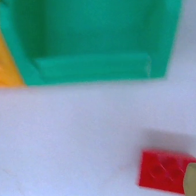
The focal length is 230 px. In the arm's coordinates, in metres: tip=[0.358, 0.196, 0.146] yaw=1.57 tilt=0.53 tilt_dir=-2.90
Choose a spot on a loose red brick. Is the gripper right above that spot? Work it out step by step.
Loose red brick: pixel (164, 170)
Where the gripper would land: (102, 133)
Offset right in the image ≈ 0.054 m
Offset up in the image ≈ -0.027 m
Image right, in the arm's axes = (cos(yaw), sin(yaw)) = (cos(1.57), sin(1.57)) = (0.001, 1.000)
Image up, in the arm's axes = (-sin(yaw), cos(yaw)) = (-1.000, 0.001)
Move = offset right * image right + offset up * image up = 0.054 * (0.001, 1.000) + (-0.027) * (-1.000, 0.001) = (0.027, 0.054) m
Goal = tip + move = (0.358, 0.196) + (0.027, 0.054) = (0.385, 0.250) m
Length of the move = sqrt(0.027^2 + 0.054^2) = 0.060 m
Lined up (within 0.02 m)? 0.060 >= 0.02, so no
